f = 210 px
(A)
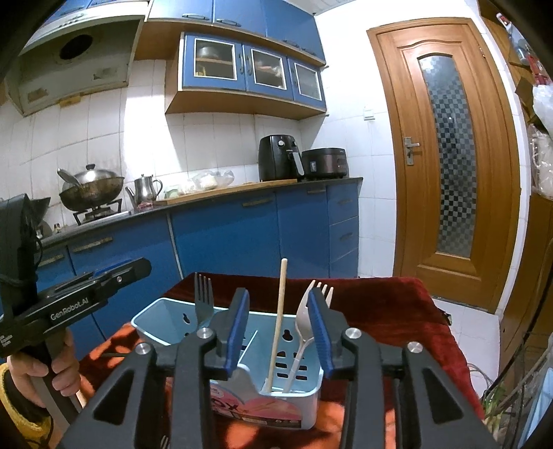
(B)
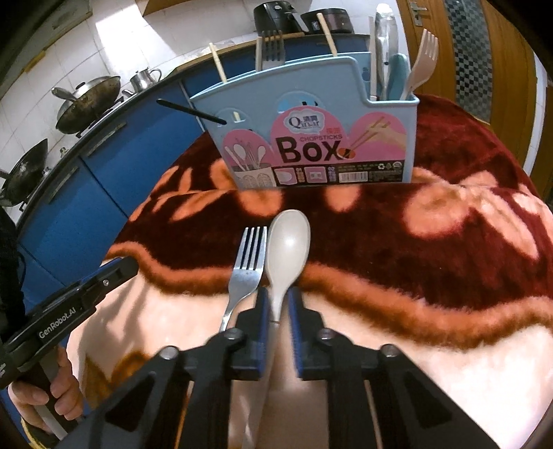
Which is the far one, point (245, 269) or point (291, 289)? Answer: Point (245, 269)
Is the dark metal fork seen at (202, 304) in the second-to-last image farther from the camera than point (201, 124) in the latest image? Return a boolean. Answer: False
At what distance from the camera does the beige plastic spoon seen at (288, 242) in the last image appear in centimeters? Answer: 14.3 centimeters
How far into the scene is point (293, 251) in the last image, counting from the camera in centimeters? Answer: 13.8 centimeters
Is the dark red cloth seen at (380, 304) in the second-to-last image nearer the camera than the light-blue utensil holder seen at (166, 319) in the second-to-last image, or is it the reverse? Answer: The light-blue utensil holder
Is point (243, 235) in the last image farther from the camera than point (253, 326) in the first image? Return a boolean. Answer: False
